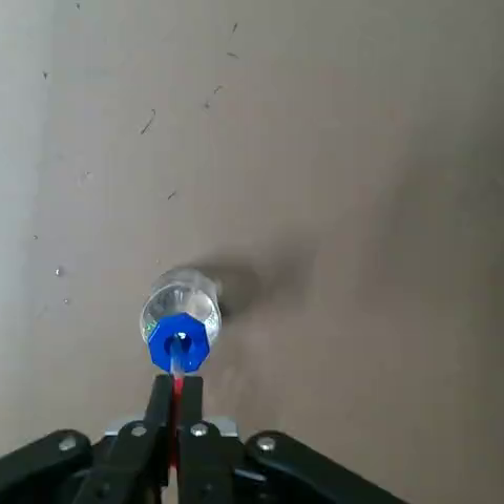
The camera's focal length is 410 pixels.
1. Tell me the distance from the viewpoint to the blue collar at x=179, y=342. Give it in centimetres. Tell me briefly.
23.9 cm or so.
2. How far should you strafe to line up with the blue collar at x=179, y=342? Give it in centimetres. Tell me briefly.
0.6 cm left, approximately.
